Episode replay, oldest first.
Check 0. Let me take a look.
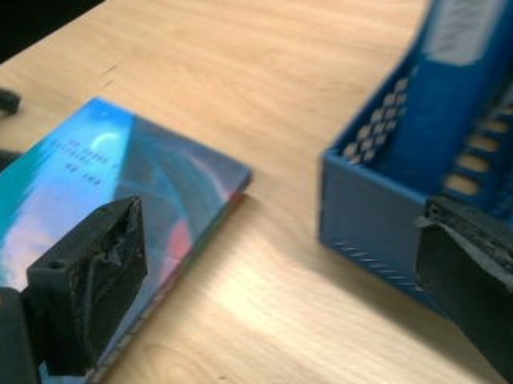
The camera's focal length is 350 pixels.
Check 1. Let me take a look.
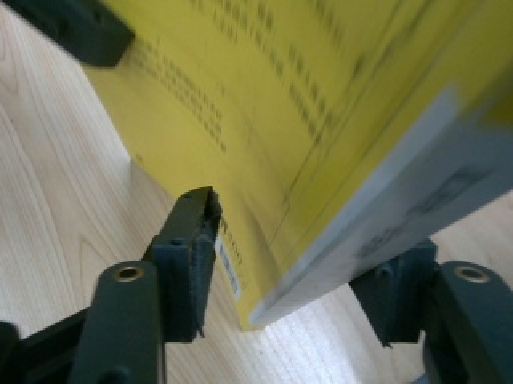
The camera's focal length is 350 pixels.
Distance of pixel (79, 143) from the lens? around 0.254 m
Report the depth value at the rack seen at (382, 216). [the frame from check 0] around 0.174 m
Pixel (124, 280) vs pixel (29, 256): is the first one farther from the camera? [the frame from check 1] no
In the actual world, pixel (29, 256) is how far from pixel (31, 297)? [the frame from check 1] around 0.025 m
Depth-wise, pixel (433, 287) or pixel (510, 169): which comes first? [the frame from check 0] pixel (433, 287)
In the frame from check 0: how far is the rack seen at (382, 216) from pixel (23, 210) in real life around 0.237 m
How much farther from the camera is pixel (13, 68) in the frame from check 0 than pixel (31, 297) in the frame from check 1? 0.219 m
